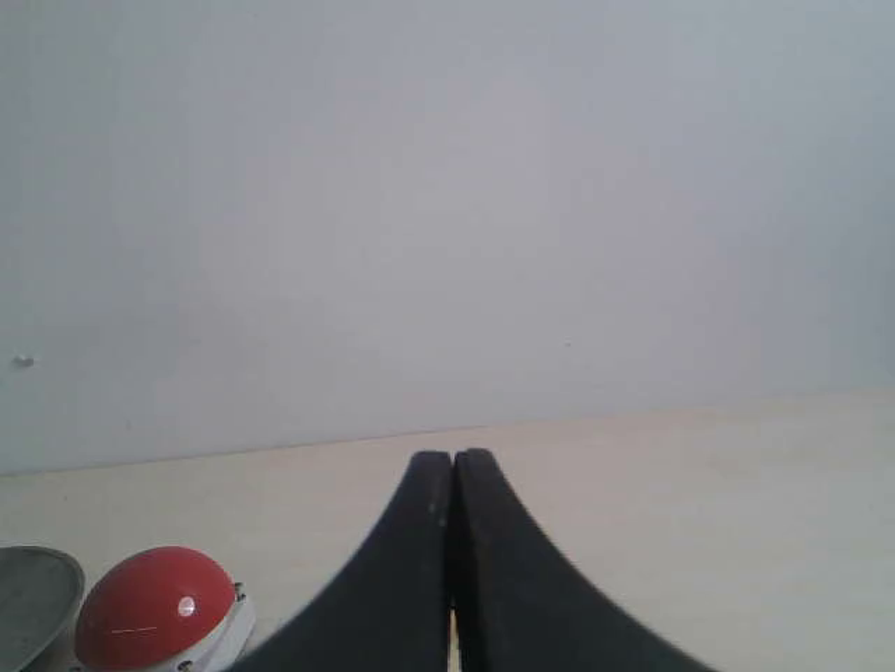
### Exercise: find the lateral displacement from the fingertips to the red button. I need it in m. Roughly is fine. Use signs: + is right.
-0.17

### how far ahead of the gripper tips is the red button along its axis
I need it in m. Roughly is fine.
0.22

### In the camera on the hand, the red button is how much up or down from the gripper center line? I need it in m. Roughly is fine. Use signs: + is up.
-0.23

